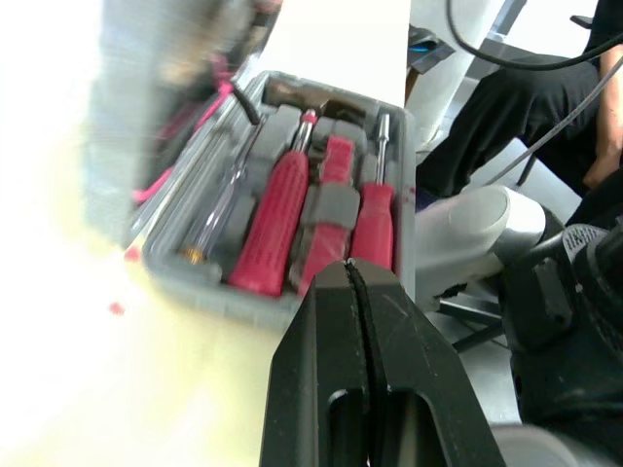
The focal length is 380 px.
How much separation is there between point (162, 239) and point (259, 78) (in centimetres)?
15.3

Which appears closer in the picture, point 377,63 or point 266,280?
point 266,280

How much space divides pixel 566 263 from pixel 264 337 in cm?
25.7

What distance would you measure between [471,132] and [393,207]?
804 mm

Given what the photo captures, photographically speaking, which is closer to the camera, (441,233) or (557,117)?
(441,233)

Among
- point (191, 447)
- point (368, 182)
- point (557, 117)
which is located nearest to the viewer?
point (191, 447)

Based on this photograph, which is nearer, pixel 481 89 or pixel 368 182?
pixel 368 182

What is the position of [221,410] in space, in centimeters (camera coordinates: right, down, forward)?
(-3.3, 6.2, 13.5)

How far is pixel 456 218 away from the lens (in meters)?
0.356

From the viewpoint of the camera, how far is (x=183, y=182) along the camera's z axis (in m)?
0.184

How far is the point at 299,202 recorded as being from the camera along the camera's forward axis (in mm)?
193

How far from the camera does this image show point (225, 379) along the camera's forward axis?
0.463 feet

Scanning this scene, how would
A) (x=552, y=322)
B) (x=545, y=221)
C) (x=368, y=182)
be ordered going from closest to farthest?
(x=368, y=182)
(x=552, y=322)
(x=545, y=221)

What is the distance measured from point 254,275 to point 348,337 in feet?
0.329

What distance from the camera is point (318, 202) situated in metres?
0.189

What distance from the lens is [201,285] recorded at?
149mm

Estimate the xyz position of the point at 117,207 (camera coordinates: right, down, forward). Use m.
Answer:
(-0.079, -0.012, 0.151)

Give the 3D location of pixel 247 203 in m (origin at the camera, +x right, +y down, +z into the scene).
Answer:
(-0.034, -0.017, 0.193)

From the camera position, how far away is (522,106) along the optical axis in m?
0.849

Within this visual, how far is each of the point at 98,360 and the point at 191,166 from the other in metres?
0.100

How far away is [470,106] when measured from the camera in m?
0.899

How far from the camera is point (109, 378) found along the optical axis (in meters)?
0.131

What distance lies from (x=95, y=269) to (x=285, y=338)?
115mm
